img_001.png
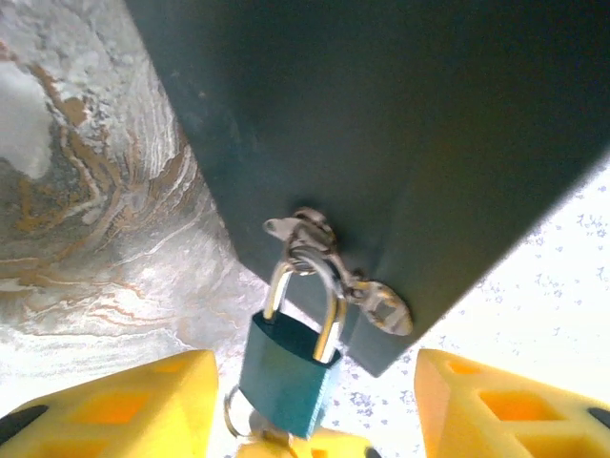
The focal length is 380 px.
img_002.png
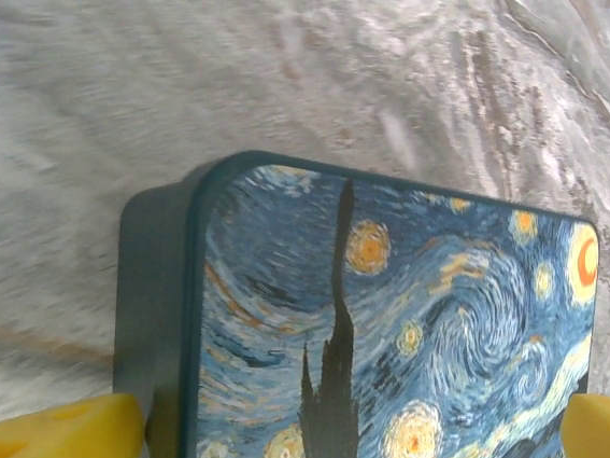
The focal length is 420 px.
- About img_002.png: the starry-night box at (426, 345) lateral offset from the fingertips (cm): 2.1 to the right
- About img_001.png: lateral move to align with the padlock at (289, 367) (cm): 0.6 to the left
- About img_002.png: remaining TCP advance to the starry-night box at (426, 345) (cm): 2.6
